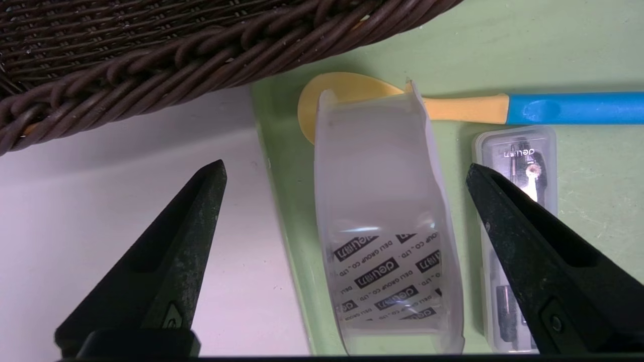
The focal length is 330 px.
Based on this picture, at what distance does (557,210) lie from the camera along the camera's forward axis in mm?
171

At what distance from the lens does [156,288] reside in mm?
69

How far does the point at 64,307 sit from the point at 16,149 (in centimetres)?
20.1

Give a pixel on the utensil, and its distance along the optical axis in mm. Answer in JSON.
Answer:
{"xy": [573, 108], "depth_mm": 146}

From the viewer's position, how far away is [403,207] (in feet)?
0.28

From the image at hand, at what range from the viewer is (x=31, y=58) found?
19.3 cm

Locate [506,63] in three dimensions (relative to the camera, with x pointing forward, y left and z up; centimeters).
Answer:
(16.1, -9.3, 6.0)

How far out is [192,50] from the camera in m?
0.09

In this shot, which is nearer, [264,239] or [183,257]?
[183,257]

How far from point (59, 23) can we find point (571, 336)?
0.889 feet

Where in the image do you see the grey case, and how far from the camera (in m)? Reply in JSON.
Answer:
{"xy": [517, 160], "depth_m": 0.161}

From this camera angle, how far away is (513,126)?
0.17 metres

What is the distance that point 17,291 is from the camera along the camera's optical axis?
25.3 centimetres

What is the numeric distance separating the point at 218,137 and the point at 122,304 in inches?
5.73

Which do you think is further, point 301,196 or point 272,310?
point 272,310

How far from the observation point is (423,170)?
0.280 feet

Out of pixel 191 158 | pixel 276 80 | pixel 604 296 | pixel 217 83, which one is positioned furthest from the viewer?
pixel 191 158

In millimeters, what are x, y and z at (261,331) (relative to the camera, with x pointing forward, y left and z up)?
(220, 41, -101)

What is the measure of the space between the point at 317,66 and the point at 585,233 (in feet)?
0.56
